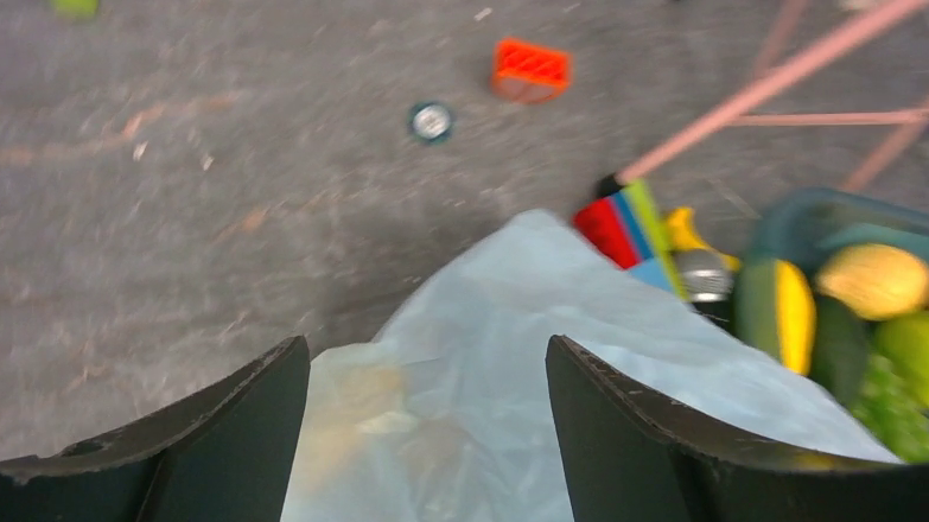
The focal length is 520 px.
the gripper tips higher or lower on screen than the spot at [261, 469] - higher
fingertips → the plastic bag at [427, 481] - 13.9 cm
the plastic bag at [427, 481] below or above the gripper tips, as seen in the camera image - below
